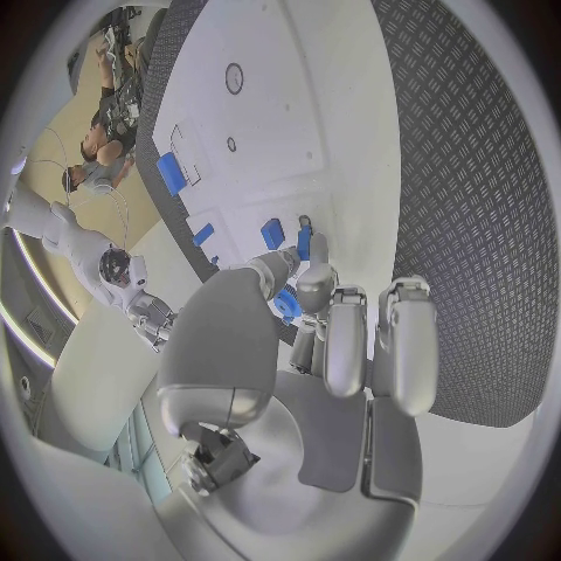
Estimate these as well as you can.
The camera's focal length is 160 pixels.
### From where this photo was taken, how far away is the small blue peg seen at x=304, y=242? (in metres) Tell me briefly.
0.129 metres, roughly.

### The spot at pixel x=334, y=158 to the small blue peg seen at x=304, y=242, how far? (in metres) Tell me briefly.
Best guess: 0.058 metres.

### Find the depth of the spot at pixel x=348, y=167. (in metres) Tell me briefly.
0.093 metres, roughly.

